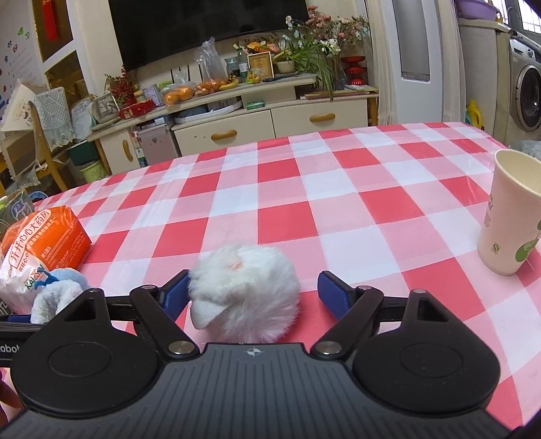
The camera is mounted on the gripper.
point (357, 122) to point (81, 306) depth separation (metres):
1.147
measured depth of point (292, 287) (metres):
0.122
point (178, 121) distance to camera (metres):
1.250
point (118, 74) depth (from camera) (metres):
1.258
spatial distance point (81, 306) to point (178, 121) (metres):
1.347
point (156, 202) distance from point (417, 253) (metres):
0.305
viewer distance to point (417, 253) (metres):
0.166
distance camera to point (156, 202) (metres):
0.318
